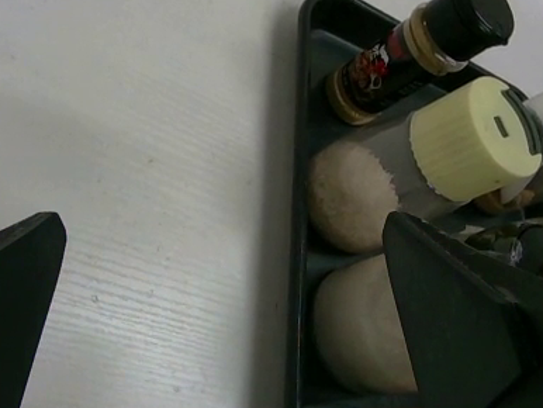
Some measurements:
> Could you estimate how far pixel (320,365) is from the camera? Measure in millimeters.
273 millimeters
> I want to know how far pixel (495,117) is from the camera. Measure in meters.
0.23 meters
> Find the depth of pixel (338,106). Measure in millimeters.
330 millimeters
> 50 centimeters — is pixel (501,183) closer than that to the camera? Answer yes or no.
yes
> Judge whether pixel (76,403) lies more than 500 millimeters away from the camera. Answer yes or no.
no
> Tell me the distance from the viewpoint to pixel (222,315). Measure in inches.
10 inches
